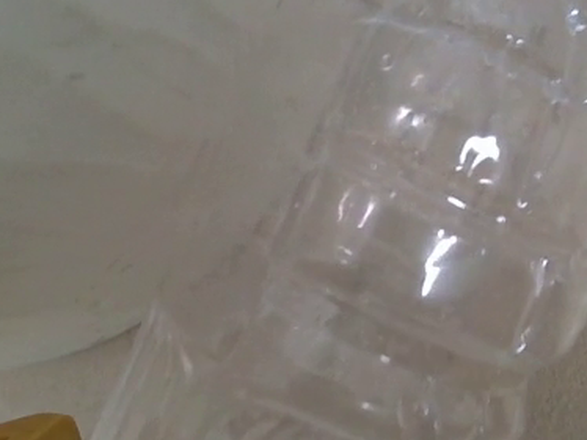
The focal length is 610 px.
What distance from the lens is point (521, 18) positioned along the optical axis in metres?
0.07

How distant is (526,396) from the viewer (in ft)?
0.39

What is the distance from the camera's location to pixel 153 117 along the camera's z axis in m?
0.10

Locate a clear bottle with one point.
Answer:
(462, 231)

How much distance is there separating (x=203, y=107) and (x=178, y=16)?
0.061 ft

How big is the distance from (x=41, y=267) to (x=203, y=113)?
3.7 centimetres

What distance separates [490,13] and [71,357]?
0.14 m

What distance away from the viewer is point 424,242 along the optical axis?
7.4 cm

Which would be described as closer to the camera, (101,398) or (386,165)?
(386,165)

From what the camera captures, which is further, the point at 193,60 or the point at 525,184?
the point at 193,60

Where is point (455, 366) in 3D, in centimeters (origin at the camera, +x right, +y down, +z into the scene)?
(2.1, 1.9, 7.7)

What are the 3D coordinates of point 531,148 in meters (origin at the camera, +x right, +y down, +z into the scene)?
(0.029, -0.009, 0.071)

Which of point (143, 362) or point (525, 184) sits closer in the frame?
point (525, 184)

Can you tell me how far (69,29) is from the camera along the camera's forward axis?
0.250ft

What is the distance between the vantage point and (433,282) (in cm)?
7.4

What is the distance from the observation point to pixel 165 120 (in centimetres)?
10.0

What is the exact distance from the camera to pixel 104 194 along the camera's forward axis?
0.10 metres

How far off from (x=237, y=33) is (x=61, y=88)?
3.4 centimetres
